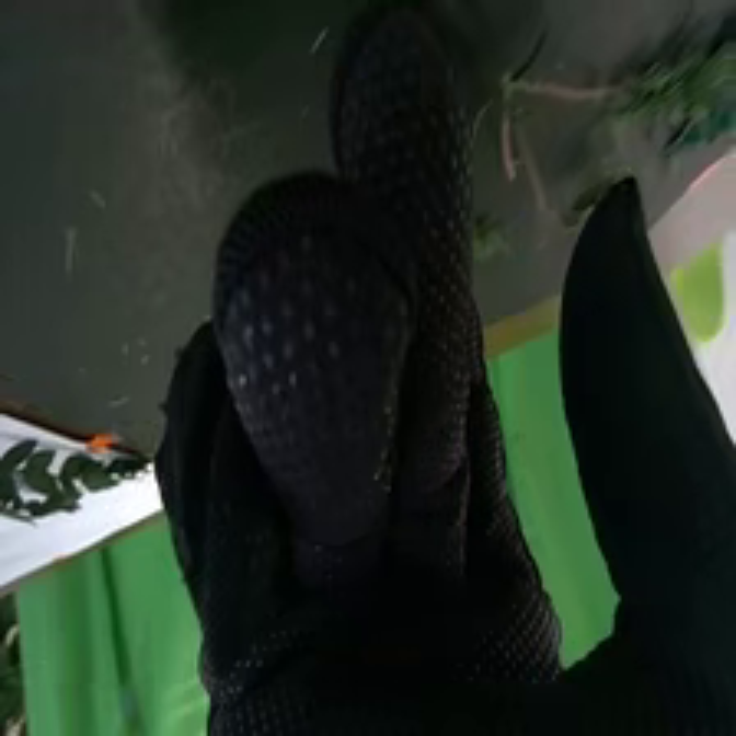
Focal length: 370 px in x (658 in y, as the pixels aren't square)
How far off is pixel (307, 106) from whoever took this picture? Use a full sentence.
In this image, the depth of pixel (307, 106) is roughly 0.108 metres.
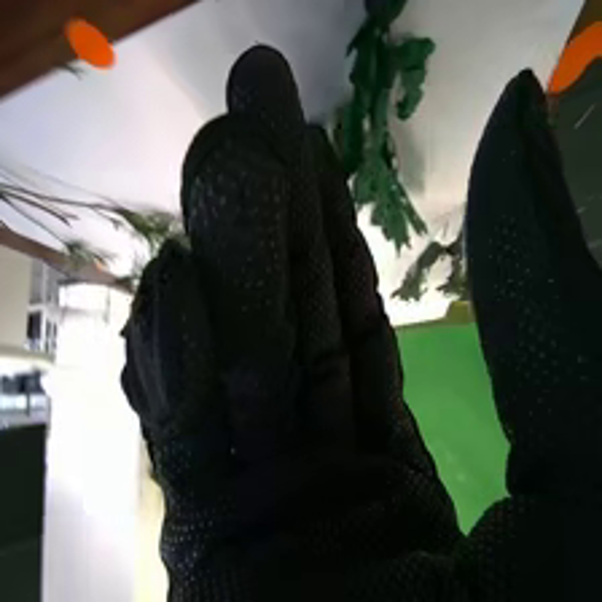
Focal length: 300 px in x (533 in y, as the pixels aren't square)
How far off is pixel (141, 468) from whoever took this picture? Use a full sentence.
In this image, the depth of pixel (141, 468) is roughly 2.767 metres.
